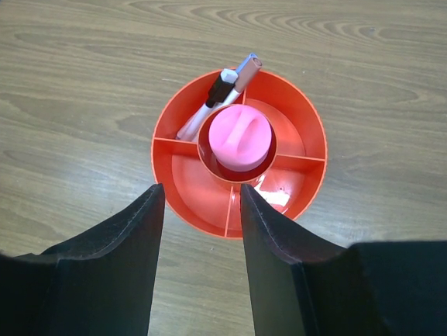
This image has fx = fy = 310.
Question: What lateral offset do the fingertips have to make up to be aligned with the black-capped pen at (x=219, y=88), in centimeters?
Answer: Right: 1.2 cm.

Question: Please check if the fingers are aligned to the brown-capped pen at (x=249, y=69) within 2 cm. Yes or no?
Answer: No.

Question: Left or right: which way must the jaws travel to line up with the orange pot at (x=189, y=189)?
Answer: Left.

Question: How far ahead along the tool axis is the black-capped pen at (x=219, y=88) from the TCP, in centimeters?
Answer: 13.0 cm.

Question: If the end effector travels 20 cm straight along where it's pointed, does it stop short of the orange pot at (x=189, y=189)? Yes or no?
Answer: No.

